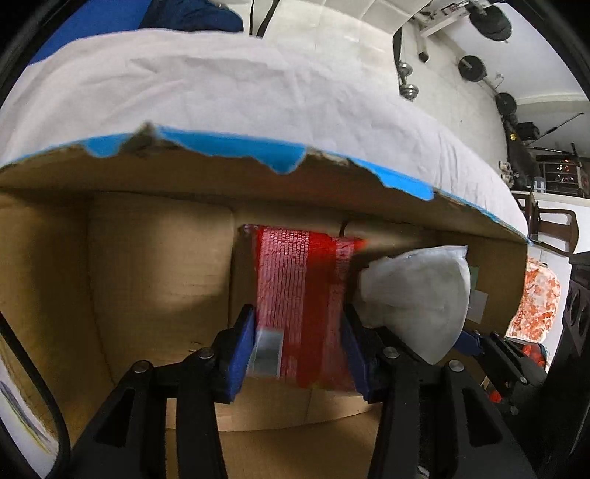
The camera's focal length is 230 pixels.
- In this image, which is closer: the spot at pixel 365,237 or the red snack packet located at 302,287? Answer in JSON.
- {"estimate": "red snack packet located at 302,287"}
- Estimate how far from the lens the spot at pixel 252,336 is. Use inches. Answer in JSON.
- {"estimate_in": 4.5}
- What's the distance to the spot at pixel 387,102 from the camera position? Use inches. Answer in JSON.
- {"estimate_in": 6.3}
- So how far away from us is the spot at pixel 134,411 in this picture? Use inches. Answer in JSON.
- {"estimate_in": 1.6}
